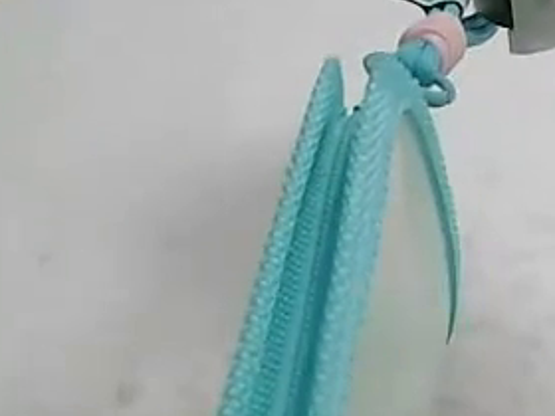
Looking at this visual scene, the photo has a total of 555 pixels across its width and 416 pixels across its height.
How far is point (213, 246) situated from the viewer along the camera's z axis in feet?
1.185

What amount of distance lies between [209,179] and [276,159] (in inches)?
1.16

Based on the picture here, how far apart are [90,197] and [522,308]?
0.180 metres

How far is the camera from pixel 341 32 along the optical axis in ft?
1.373

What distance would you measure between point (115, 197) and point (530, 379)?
0.593ft

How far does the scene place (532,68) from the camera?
0.401 meters

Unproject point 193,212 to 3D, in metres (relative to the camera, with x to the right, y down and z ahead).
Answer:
(-0.034, 0.002, 0.370)

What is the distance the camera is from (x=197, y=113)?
1.306ft

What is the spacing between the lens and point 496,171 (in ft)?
1.219

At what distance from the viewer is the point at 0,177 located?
0.386 meters

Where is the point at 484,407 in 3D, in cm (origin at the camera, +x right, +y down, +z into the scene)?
(7.5, 7.2, 31.6)

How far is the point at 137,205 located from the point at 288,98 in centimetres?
8.1

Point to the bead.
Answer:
(439,38)

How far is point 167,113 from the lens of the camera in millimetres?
399

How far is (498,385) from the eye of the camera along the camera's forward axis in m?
0.320
